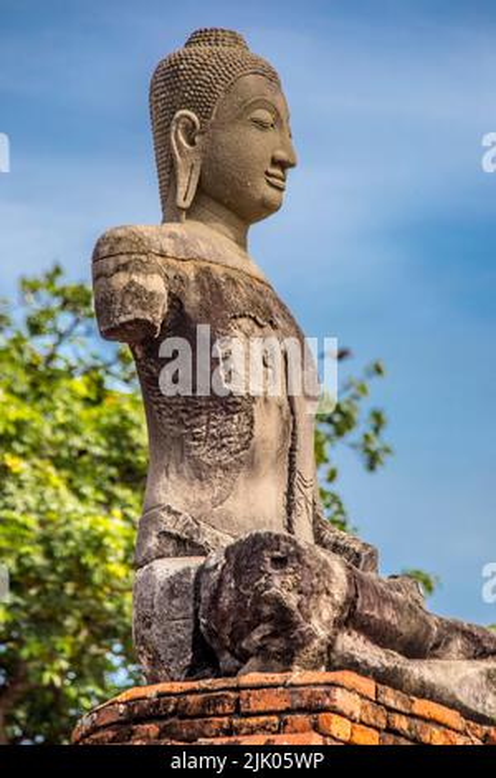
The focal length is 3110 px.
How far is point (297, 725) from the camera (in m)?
12.359
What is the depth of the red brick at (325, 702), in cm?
1241.7
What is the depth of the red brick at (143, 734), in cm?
1299.6
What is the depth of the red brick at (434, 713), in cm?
1335.0
